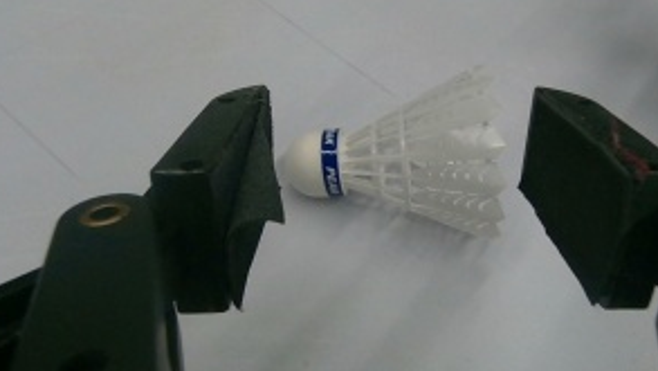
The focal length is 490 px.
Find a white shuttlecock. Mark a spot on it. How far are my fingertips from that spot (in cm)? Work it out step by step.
Where the fingertips would meet: at (397, 134), depth ≈ 10.8 cm
White shuttlecock: at (416, 160), depth ≈ 16.5 cm
Forward = object depth - fingertip depth = 16.5 - 10.8 = 5.7 cm
Right of the fingertips ≈ 0.9 cm
Down from the fingertips ≈ 0.6 cm
Distance = sqrt(forward^2 + right^2 + down^2) = sqrt(5.7^2 + 0.9^2 + 0.6^2) = 5.8 cm
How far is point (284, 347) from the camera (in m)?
0.163
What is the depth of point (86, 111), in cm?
19.9
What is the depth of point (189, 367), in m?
0.155
